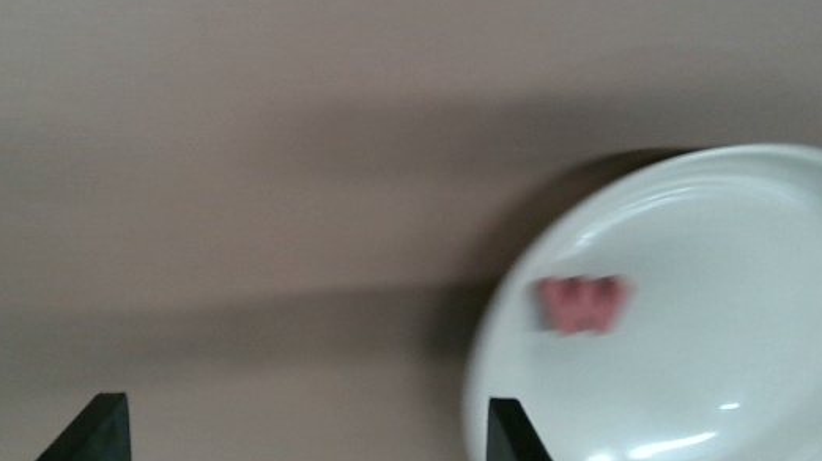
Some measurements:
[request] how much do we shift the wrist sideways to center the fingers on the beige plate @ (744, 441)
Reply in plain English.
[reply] The lateral move that lines the hand up with the beige plate @ (744, 441) is 19.1 centimeters right.
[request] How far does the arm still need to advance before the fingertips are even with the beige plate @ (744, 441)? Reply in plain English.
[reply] Measured along the approach axis, the fingertips are short of the beige plate @ (744, 441) by 10.4 centimeters.
